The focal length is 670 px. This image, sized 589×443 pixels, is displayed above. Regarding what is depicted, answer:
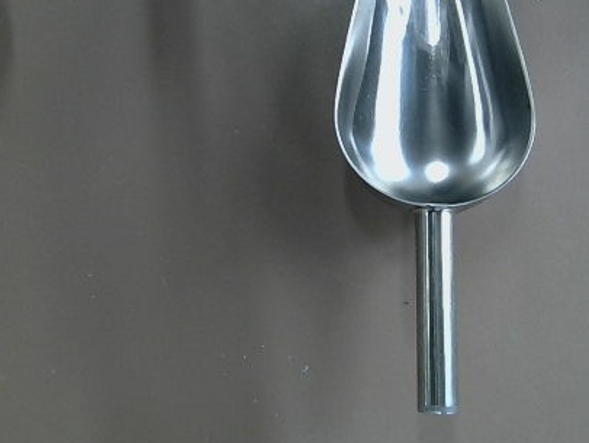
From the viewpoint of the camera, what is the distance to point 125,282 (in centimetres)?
36.8

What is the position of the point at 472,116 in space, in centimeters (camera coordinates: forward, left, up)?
(33.5, -9.0, 5.3)

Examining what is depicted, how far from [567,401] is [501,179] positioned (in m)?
0.128

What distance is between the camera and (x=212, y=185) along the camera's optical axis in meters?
0.370

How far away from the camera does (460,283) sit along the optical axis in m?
0.355

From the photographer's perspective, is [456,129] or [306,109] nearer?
[456,129]

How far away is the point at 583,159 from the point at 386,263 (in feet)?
0.398

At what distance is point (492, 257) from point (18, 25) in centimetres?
29.2

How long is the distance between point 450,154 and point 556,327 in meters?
0.110

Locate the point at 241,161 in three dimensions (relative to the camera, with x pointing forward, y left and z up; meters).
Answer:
(0.370, 0.029, 0.033)

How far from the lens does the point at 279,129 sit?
14.56 inches

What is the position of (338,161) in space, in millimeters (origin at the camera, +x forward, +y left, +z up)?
(366, -24, 33)

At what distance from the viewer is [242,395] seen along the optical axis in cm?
35.9

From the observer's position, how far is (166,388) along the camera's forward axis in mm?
362

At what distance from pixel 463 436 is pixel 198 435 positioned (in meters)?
0.140

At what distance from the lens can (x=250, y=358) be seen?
0.360 m

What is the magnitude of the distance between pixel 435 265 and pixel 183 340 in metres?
0.143

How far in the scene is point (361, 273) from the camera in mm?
360

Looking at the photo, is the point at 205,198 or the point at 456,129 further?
the point at 205,198

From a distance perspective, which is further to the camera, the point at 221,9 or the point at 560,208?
the point at 221,9

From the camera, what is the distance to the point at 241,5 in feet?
1.237
